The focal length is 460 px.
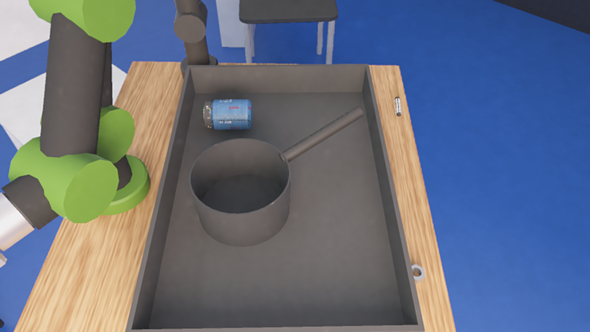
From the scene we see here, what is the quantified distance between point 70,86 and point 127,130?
148 mm

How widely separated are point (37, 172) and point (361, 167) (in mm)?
557

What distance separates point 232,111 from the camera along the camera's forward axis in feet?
3.058

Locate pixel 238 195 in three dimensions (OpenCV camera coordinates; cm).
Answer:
(-10.4, 5.6, 85.2)

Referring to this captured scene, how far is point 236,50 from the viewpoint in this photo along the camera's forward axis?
262.8 centimetres

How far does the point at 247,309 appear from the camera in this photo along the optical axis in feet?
2.325

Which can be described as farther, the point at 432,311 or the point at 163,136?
the point at 163,136

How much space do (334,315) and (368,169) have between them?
309 mm

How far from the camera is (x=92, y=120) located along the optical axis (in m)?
0.647

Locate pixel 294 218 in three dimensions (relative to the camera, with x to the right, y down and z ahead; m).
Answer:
(-0.002, 0.094, 0.823)

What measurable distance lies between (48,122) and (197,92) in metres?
0.460

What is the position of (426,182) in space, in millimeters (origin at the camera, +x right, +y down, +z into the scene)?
(564, 69, 1973)

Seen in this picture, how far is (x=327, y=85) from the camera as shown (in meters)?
1.049

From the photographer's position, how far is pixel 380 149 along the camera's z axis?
2.803ft

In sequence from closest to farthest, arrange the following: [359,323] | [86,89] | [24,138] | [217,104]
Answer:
[86,89]
[359,323]
[217,104]
[24,138]

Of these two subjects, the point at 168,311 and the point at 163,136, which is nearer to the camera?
the point at 168,311

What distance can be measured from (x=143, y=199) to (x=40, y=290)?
0.219 metres

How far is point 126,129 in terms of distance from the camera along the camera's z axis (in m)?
0.755

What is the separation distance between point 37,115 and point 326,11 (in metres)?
1.229

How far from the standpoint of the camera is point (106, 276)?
748 millimetres

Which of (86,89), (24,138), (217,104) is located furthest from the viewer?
(24,138)

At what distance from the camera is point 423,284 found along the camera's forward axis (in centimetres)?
74.0

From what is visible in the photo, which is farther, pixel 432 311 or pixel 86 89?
pixel 432 311
